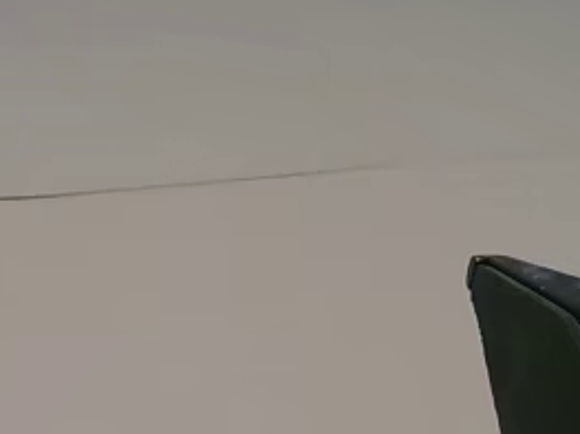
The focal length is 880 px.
Along the camera's viewing axis, pixel [146, 296] is 14 in out.
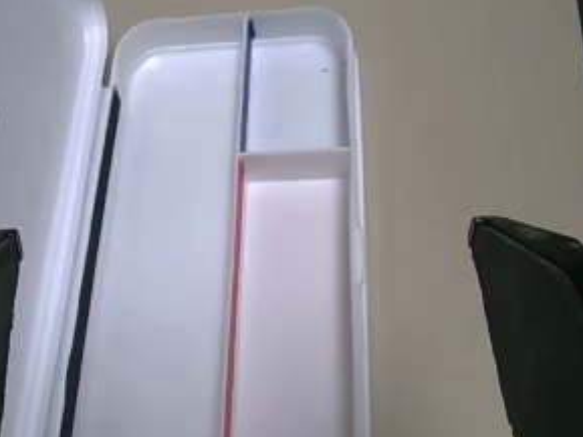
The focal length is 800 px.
Along the camera's viewing axis, pixel [257, 119] is 11 in out.
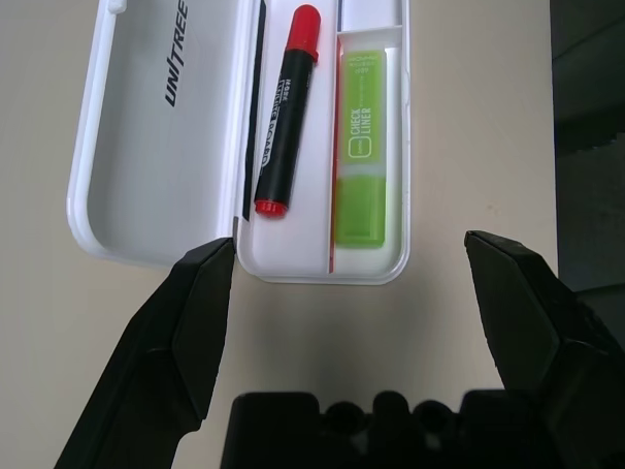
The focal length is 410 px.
Along the camera's viewing axis, pixel [111, 186] is 6 in out.
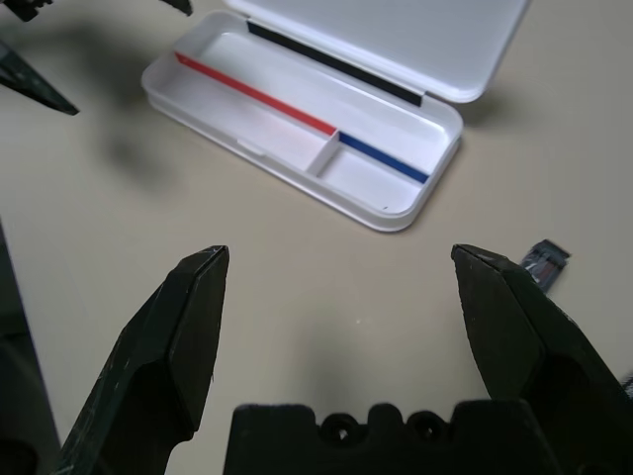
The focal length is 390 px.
Along the camera's viewing axis, pixel [194, 391] is 4 in out.
